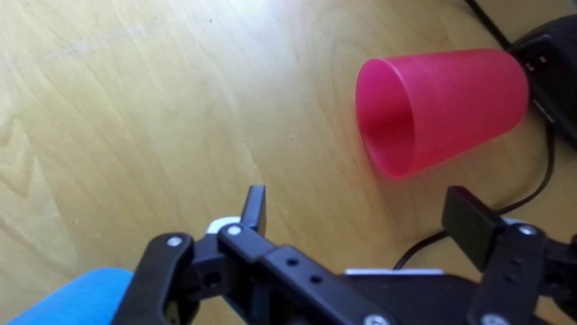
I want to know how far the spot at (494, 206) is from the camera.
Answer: 0.242 metres or so.
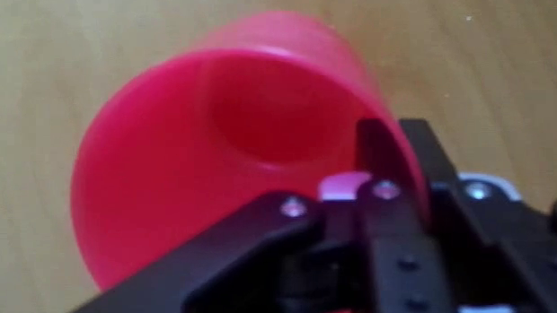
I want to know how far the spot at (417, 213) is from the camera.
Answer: 0.124 metres or so.
